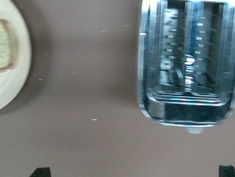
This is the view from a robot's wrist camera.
1. What's the left/right, up/down, in/out move that gets the jaws onto the toaster at column 192, row 41? No need to be exact.
Right: 71 millimeters; up: 69 millimeters; forward: 265 millimeters
